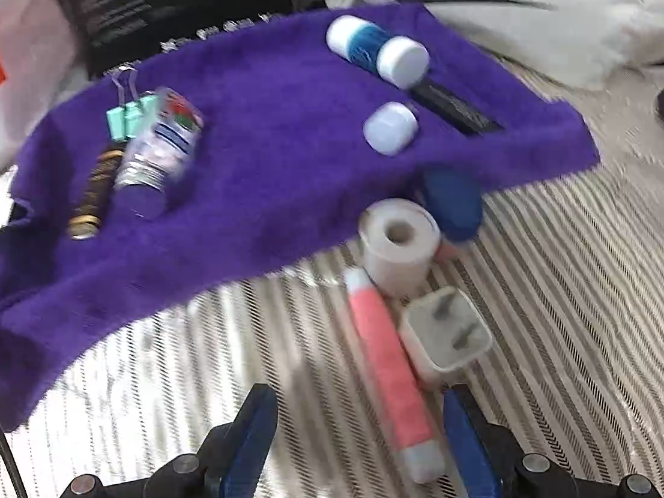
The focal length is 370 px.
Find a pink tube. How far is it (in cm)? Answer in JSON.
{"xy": [404, 413], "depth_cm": 12.2}
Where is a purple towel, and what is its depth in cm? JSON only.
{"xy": [227, 221], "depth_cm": 13.2}
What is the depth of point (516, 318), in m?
0.154
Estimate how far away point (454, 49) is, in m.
0.221
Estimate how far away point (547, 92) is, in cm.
25.0
